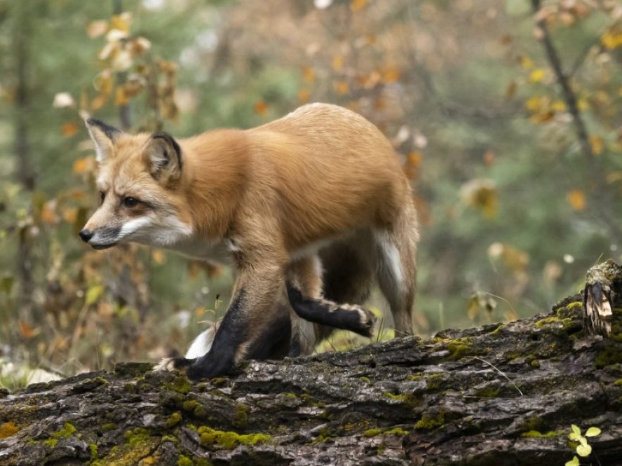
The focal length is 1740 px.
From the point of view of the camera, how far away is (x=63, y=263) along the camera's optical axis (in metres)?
20.9

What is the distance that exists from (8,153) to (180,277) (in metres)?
3.53

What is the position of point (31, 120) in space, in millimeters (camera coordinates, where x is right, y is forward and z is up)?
(-4335, 26986, 1749)

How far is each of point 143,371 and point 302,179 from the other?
2928 millimetres

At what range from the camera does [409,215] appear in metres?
13.2

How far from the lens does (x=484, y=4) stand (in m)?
46.6

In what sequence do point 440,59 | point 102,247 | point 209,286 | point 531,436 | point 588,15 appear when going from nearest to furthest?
1. point 531,436
2. point 102,247
3. point 588,15
4. point 209,286
5. point 440,59

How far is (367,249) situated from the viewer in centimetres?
1306

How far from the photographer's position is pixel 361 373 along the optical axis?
8.50 m

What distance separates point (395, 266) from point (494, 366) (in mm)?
4479

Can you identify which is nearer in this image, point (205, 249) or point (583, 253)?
point (205, 249)

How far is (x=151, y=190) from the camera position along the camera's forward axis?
1096 cm

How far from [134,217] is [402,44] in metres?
24.4

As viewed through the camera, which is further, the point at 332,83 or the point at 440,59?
the point at 440,59

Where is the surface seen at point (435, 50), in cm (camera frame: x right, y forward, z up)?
(343, 4814, 506)

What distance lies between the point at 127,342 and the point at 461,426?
8.82 metres

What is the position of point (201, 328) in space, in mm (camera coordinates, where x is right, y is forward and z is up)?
(-1097, 17457, -956)

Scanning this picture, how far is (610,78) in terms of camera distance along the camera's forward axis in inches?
1086

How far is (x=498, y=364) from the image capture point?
8.36 meters

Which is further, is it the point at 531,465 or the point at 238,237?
the point at 238,237

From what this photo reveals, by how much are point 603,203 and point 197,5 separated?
28.6 ft

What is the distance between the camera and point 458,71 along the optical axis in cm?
4973

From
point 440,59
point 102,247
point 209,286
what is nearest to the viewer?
point 102,247
